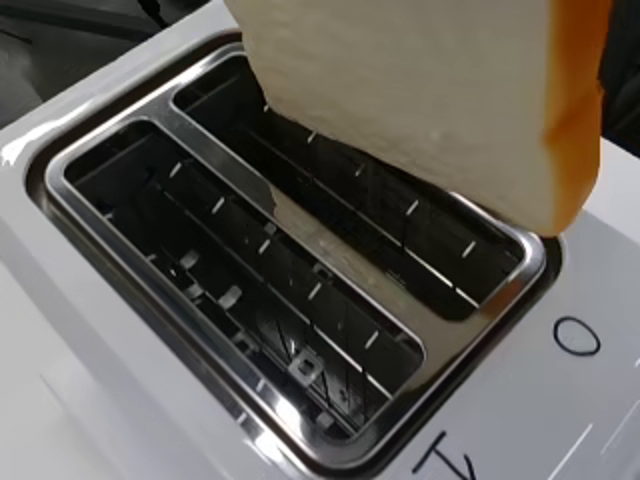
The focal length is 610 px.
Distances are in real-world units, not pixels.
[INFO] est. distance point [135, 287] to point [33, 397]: 24.5 centimetres
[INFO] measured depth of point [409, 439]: 15.8 centimetres
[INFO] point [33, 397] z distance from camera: 37.9 centimetres
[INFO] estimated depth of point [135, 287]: 18.4 centimetres
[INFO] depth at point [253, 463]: 15.7 centimetres
